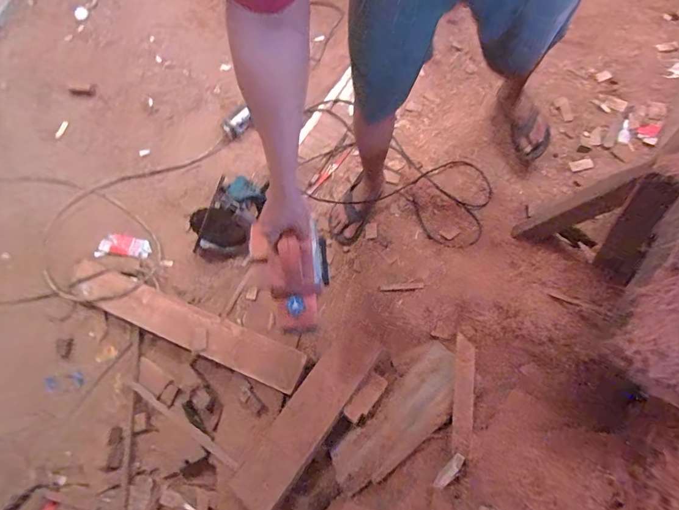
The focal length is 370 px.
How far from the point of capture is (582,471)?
2.271ft

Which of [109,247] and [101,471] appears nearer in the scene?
[101,471]

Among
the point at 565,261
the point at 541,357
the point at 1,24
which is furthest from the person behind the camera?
the point at 1,24

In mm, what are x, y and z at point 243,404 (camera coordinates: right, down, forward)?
(-262, 406, 1018)

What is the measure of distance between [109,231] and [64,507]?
0.82 meters

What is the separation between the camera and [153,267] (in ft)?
3.98

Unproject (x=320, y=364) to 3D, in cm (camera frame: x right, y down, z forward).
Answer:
(-5.0, 29.4, 100.5)

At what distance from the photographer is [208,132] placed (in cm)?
140.5

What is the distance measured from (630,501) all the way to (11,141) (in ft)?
6.80

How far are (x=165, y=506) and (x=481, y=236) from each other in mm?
1217

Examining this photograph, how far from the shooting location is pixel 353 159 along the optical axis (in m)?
1.31

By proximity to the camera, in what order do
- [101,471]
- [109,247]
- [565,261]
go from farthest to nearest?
1. [109,247]
2. [101,471]
3. [565,261]

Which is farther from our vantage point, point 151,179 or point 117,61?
point 117,61

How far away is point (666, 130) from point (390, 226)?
1.08 meters

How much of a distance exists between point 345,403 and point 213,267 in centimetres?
61.2

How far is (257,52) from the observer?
40.2 centimetres

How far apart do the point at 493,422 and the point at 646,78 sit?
1.55 metres

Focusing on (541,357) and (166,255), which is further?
(166,255)

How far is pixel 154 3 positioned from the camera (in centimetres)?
161.7

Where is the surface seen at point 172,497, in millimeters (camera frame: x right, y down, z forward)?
(-470, 681, 1053)

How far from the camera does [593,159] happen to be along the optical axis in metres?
1.35

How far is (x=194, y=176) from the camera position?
1.35 meters

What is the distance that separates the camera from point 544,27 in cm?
65.9
